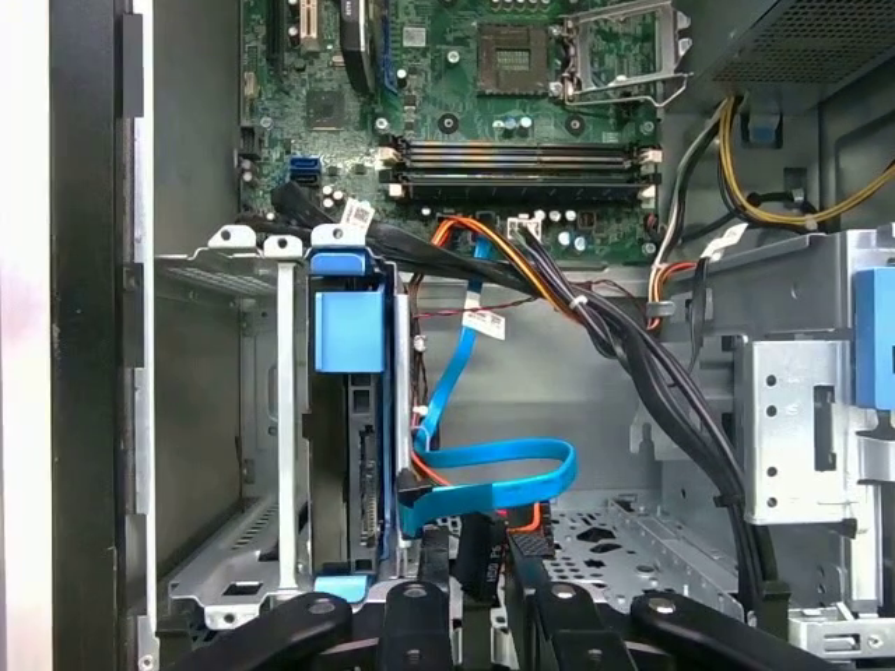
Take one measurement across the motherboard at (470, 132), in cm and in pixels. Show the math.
True size ≈ 24.1 cm
Edge pixels: (242, 132), (657, 132)
Size in the image = 657 − 242 = 415 px
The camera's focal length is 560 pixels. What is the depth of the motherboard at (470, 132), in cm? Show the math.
Distance = focal length × true size / size in the image = 560 × 24.1 / 415 = 32.5 cm
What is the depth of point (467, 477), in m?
0.336
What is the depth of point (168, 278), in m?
0.230
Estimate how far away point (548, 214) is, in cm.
32.1
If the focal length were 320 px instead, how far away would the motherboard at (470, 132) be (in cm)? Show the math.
Distance = focal length × true size / size in the image = 320 × 24.1 / 415 = 18.6 cm
